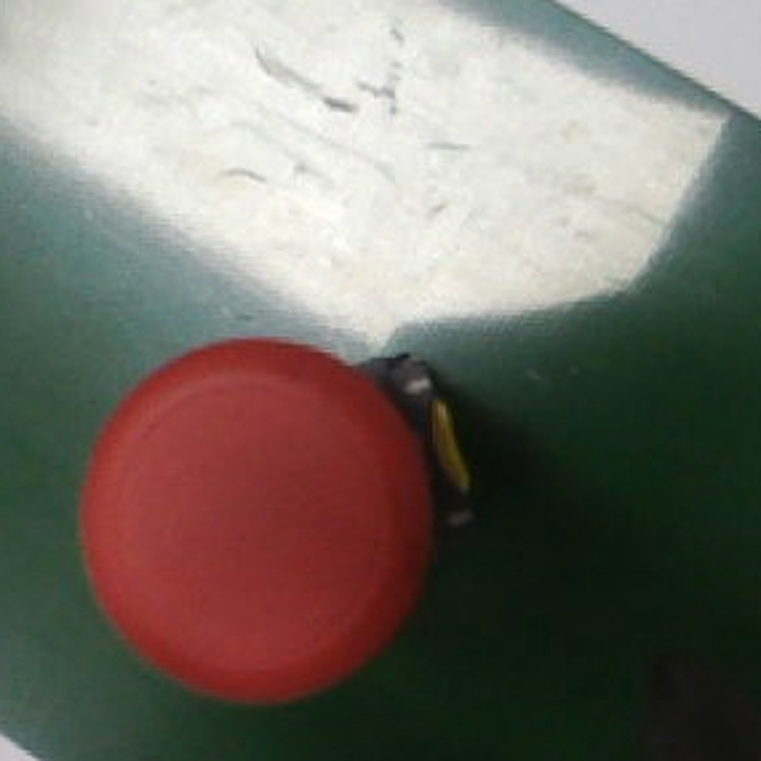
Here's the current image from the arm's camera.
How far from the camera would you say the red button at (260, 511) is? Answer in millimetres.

Looks like 133 millimetres.

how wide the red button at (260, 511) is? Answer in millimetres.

Something like 36 millimetres.

